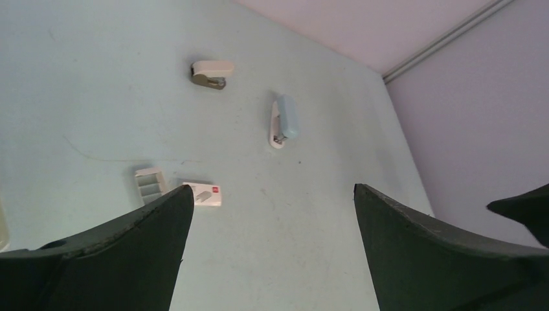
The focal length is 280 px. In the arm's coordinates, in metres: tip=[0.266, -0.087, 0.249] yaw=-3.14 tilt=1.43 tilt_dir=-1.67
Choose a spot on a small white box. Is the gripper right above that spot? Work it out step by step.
Small white box: at (206, 192)
Spot straight below the gripper: (150, 256)
Gap right in the picture ≈ 0.050 m
Gap up in the picture ≈ 0.086 m
Picture right, in the arm's axes = (cos(yaw), sin(yaw)) = (cos(-3.14), sin(-3.14)) = (-1.000, -0.002)
Picture up, in the arm's axes = (-sin(yaw), cos(yaw)) = (0.002, -1.000)
Move = gap right * picture right + gap up * picture up = 0.050 * (-1.000, -0.002) + 0.086 * (0.002, -1.000) = (-0.050, -0.086) m
Target = tip + move = (0.266, -0.087) + (-0.050, -0.086) = (0.216, -0.173) m
Distance to move = sqrt((-0.050)^2 + (-0.086)^2) = 0.099 m
Lined up (within 0.02 m)? 0.099 >= 0.02, so no
